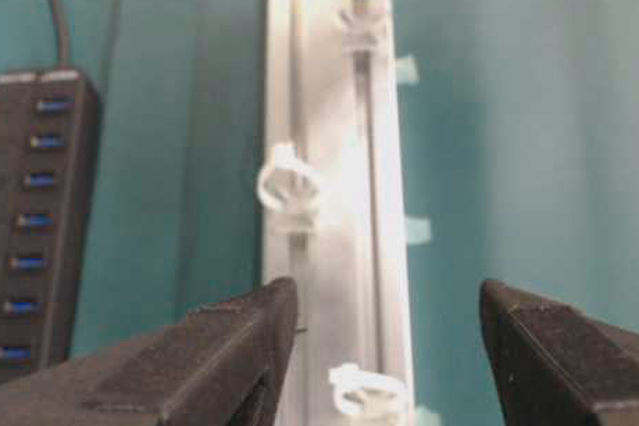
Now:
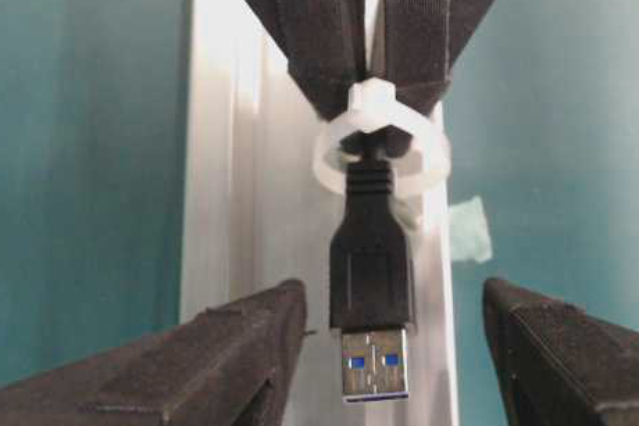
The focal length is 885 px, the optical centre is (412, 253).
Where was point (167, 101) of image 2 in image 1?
[253, 17]
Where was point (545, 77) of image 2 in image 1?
[444, 4]
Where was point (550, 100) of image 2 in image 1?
[447, 15]
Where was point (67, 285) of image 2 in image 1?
[204, 95]
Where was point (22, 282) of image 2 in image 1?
[181, 95]
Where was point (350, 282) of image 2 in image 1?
moved
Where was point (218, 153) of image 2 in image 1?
[283, 29]
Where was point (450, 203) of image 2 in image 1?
[397, 59]
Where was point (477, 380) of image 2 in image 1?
[409, 132]
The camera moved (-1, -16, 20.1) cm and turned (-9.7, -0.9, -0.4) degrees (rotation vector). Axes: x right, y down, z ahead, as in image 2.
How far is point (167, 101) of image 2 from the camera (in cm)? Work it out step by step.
Same point in image 1: (253, 17)
Lens distortion: small
Corrected for the turn = (253, 17) rotated by (9.7, 0.9, 0.4) degrees = (260, -153)
Disparity in y = -153 - 101 = -254 px
Pixels from centre = -153 - 253 = -406 px
Depth = (focal length · move down - pixels from centre · move ahead) / disparity = (885 · (-16) - (-406) · 20.1) / (-254) = (-14160 - (-8160.6)) / (-254) = -5999.4 / (-254) = 23.6 cm
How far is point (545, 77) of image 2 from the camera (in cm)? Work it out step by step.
Same point in image 1: (444, 4)
Lens distortion: small
Corrected for the turn = (444, 4) rotated by (9.7, 0.9, 0.4) degrees = (463, -167)
Disparity in y = -167 - 77 = -244 px
Pixels from centre = -167 - 253 = -420 px
Depth = (focal length · move down - pixels from centre · move ahead) / disparity = (885 · (-16) - (-420) · 20.1) / (-244) = (-14160 - (-8442)) / (-244) = -5718 / (-244) = 23.4 cm
